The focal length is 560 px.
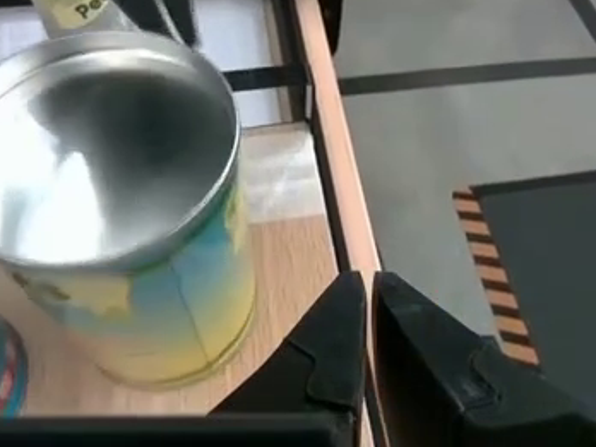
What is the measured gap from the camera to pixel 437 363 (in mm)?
69

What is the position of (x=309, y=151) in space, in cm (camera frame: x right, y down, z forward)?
(0.5, -3.3, 25.5)

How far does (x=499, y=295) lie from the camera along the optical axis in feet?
3.979

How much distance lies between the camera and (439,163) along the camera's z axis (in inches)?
55.13

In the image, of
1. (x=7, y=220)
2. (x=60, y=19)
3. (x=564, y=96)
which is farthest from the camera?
(x=564, y=96)

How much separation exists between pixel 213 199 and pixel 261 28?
42.3 cm

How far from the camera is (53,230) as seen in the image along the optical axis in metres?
0.128

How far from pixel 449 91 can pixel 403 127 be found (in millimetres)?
195

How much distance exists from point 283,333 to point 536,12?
1.826 meters

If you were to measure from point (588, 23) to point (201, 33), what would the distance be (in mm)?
1618

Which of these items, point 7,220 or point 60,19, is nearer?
point 7,220

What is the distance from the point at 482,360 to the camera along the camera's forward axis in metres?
0.070

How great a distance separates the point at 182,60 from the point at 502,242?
4.098ft

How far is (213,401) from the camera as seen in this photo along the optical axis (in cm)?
20.2

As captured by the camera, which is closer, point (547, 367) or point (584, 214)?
point (547, 367)

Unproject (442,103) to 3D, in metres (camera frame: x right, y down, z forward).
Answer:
(0.397, -0.328, 1.507)

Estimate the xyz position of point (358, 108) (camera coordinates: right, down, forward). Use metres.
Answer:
(0.166, -0.310, 1.501)

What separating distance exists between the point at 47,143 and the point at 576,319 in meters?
1.266

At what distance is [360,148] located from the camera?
4.690ft

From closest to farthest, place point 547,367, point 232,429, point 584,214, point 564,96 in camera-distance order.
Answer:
point 232,429, point 547,367, point 584,214, point 564,96

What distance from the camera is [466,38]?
1647 millimetres

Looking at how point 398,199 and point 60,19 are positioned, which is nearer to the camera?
point 60,19

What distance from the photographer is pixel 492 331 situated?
1.170 m
